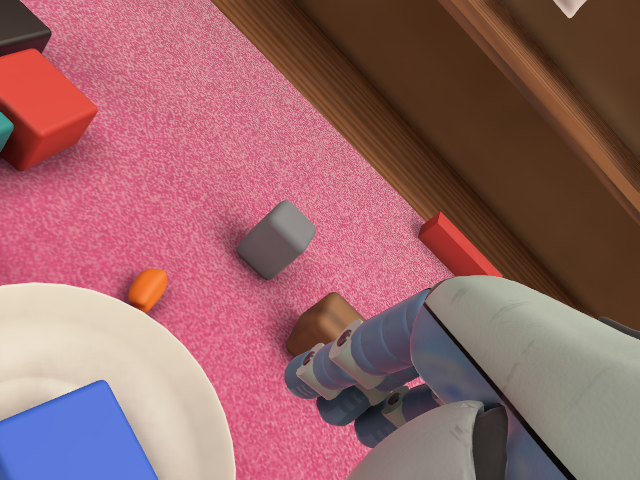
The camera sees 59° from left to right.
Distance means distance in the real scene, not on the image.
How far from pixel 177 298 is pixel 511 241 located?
1.792 metres

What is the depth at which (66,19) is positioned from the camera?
0.741 m

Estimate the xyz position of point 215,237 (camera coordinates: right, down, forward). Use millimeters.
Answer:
(-127, -3, 695)

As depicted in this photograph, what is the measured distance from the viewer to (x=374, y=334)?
0.136 metres

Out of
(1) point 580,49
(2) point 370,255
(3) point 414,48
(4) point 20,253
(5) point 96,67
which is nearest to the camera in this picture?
(4) point 20,253

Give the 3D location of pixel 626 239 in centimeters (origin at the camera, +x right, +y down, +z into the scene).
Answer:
(114.3, -0.2, 212.8)

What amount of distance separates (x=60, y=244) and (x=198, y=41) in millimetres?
521

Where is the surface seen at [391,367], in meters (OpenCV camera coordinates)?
(0.017, 0.031, 0.137)

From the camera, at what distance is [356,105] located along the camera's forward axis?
1890 mm

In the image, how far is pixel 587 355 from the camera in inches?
2.75

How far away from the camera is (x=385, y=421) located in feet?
0.576

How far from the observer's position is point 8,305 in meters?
0.424

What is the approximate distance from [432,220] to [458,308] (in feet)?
3.297

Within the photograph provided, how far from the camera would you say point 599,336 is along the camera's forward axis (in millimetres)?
77

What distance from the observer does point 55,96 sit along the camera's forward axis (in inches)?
22.13

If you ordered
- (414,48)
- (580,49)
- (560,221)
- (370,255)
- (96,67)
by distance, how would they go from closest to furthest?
(96,67)
(370,255)
(580,49)
(414,48)
(560,221)

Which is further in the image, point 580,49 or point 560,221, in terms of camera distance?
point 560,221

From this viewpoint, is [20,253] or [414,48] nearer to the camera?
[20,253]

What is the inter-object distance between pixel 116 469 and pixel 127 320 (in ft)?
0.416

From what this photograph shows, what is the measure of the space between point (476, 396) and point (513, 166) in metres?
2.173

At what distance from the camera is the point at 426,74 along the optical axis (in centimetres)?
205.3

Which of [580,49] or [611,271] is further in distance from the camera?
[611,271]

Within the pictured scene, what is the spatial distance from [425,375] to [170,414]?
430 mm
